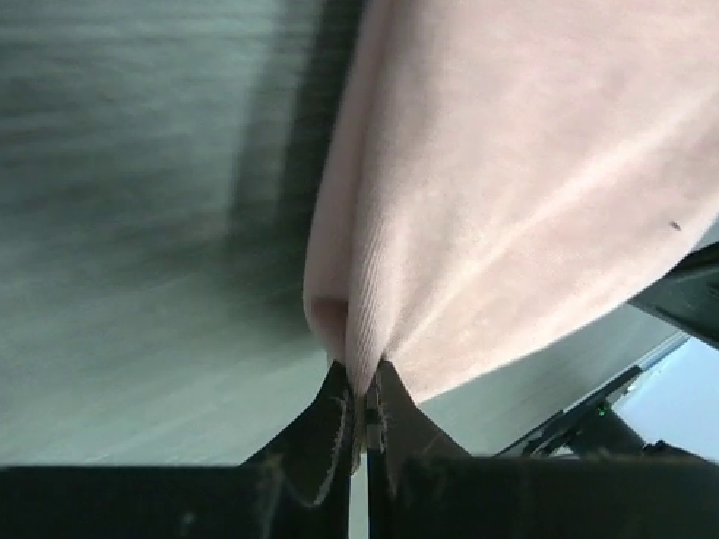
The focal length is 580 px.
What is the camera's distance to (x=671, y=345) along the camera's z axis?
0.686m

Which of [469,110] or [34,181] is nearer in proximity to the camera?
[34,181]

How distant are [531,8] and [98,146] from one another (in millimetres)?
91

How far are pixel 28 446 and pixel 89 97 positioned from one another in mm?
80

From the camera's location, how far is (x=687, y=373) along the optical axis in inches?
31.95

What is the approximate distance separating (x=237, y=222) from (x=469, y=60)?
0.191 feet

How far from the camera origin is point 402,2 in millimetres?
104

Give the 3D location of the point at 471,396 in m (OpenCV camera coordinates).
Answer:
(0.060, 0.069, 0.305)

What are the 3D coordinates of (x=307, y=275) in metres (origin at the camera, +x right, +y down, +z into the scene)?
(-0.012, 0.001, 0.135)

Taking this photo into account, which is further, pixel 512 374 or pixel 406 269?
pixel 512 374

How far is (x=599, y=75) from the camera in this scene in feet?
0.488

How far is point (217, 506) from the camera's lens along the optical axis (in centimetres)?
3.2

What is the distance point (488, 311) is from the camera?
180mm

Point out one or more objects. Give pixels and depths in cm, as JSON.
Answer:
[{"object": "pink cloth", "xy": [551, 189], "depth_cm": 16.5}]

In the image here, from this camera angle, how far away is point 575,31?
134mm

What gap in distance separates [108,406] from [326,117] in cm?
8.0

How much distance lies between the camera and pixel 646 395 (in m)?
0.858

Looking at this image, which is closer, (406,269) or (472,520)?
(472,520)
